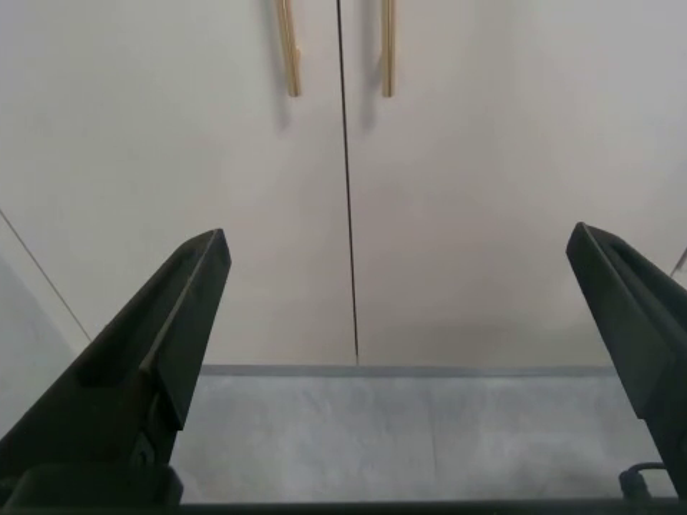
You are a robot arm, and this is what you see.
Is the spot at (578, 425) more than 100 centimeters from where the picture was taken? No.
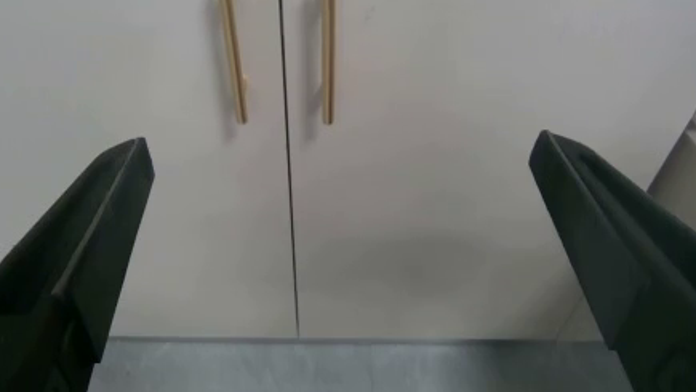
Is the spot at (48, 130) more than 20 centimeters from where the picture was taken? Yes.
